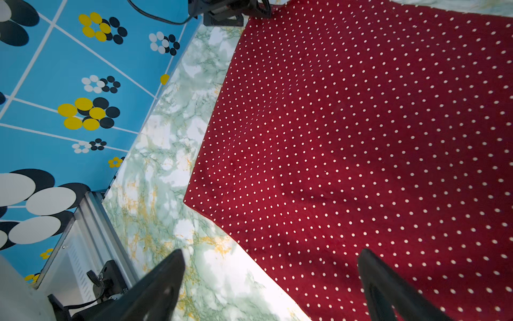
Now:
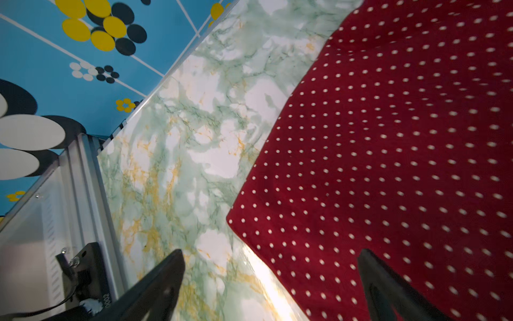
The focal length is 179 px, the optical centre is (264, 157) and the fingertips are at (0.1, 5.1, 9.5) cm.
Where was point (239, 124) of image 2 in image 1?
[186, 150]
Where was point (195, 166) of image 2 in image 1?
[166, 185]
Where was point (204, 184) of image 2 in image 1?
[172, 194]
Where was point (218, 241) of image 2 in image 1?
[186, 225]
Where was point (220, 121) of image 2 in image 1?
[175, 152]
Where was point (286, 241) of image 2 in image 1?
[218, 202]
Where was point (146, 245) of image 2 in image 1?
[145, 247]
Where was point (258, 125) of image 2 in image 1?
[196, 147]
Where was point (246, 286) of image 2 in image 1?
[204, 243]
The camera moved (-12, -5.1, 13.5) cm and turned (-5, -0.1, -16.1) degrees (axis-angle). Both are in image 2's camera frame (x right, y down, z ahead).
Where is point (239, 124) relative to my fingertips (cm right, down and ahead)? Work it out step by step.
Match in image 1: (186, 150)
Lens distortion: small
With the camera's turn undone = (186, 150) rotated by (5, 0.1, 16.1) degrees = (193, 113)
Parallax in x = 193 - 239 = -46 px
Pixels from centre = 193 - 264 = -71 px
Depth = (focal length * move right - pixels from centre * move ahead) / parallax = (179 * (-12) - (-71) * 13.5) / (-46) = (-2148 - (-958.5)) / (-46) = -1189.5 / (-46) = 25.9 cm
Right of the camera: about -3.6 cm
Down from the camera: about -4.4 cm
Offset = (right, down, depth) - fingertips = (-3.6, -4.4, 25.9) - (0.1, 5.1, 9.5) = (-3.7, -9.5, 16.4) cm
Between the fingers? no
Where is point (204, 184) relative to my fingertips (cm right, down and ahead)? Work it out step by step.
Match in image 1: (172, 194)
Lens distortion: small
With the camera's turn undone = (172, 194) rotated by (5, 0.1, 16.1) degrees = (169, 152)
Parallax in x = 169 - 204 = -35 px
Pixels from centre = 169 - 264 = -95 px
Depth = (focal length * move right - pixels from centre * move ahead) / parallax = (179 * (-12) - (-95) * 13.5) / (-35) = (-2148 - (-1282.5)) / (-35) = -865.5 / (-35) = 24.7 cm
Right of the camera: about -8.2 cm
Down from the camera: about 3.5 cm
Offset = (right, down, depth) - fingertips = (-8.2, 3.5, 24.7) - (0.1, 5.1, 9.5) = (-8.3, -1.6, 15.2) cm
Between the fingers? no
